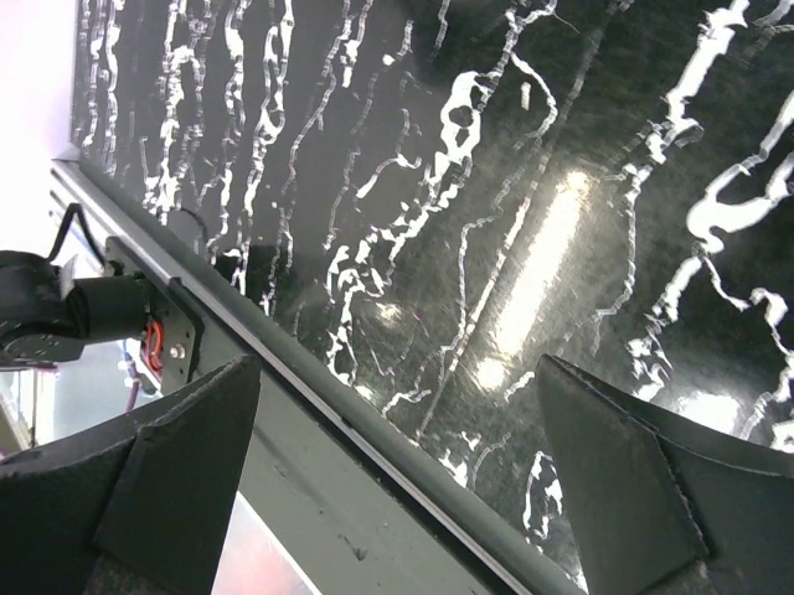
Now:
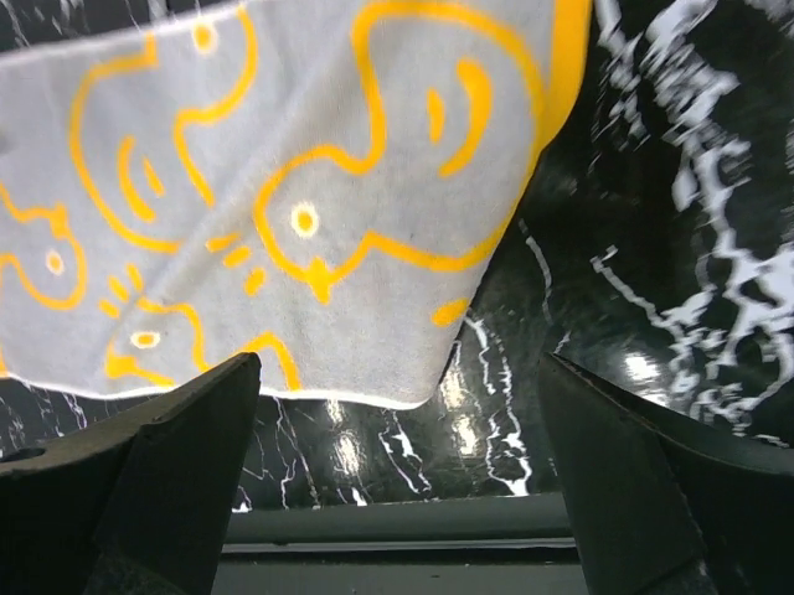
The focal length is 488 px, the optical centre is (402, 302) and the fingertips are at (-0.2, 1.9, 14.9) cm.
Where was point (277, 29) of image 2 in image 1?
out of view
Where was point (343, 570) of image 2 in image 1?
[390, 503]
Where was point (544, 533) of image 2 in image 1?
out of view
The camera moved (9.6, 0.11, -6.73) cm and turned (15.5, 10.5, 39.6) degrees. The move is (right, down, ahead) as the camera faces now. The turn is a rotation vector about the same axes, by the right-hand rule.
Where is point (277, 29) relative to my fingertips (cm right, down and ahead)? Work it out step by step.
Match in image 1: out of view, so can't triangulate
Depth ~ 25.4 cm
Right of the camera ~ -6.6 cm
Down from the camera ~ -14.4 cm
Offset = (right, down, depth) - fingertips = (-6.6, -14.4, 25.4) - (-0.2, 1.9, 14.9) = (-6.4, -16.3, 10.5) cm
Between the fingers? no
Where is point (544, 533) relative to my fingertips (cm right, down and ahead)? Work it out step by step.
Match in image 1: out of view, so can't triangulate
Depth ~ 27.5 cm
Right of the camera ~ 8.1 cm
Down from the camera ~ 13.2 cm
Offset = (right, down, depth) - fingertips = (8.1, 13.2, 27.5) - (-0.2, 1.9, 14.9) = (8.3, 11.3, 12.6) cm
Between the fingers? no
